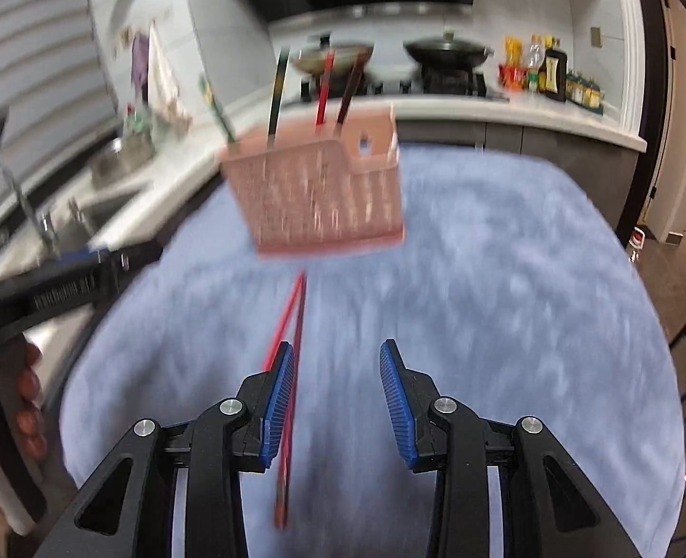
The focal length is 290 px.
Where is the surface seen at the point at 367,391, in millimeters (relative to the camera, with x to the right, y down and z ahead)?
(19, 87, 216)

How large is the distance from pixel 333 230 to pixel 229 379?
0.189 m

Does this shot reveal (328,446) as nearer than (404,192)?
Yes

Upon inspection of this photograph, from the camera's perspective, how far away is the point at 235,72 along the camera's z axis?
83.5 centimetres

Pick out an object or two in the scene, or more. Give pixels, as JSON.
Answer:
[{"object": "chopsticks", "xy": [297, 340]}]

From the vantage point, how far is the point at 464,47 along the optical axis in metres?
0.669

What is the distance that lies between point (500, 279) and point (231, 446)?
278 millimetres

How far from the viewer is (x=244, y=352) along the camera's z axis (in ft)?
0.852

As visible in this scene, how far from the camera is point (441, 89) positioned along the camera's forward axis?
0.792 meters

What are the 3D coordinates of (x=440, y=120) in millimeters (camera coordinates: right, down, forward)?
(275, -443, 713)

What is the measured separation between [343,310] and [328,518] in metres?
0.183

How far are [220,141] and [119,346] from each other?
0.605 meters

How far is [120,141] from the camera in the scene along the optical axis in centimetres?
73.0

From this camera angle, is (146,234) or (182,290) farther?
(146,234)

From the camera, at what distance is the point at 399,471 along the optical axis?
0.167 meters

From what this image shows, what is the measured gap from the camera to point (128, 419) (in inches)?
8.47

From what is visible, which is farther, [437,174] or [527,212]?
[437,174]

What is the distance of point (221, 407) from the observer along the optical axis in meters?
0.073
